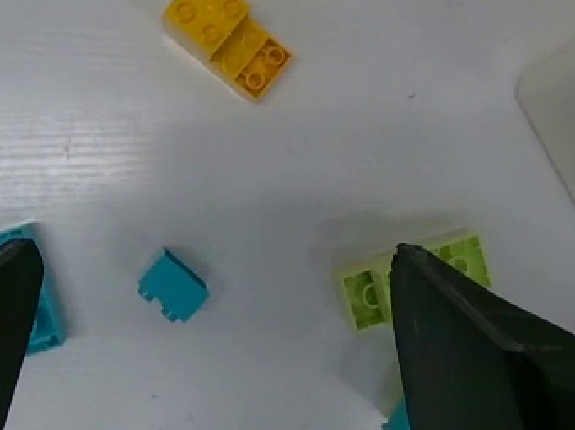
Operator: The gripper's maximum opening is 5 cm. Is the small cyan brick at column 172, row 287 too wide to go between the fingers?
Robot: nope
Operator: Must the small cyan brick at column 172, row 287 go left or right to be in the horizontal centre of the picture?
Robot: right
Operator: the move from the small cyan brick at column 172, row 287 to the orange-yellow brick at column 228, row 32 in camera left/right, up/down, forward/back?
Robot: right by 2.7 cm, then up by 12.3 cm, then back by 1.0 cm
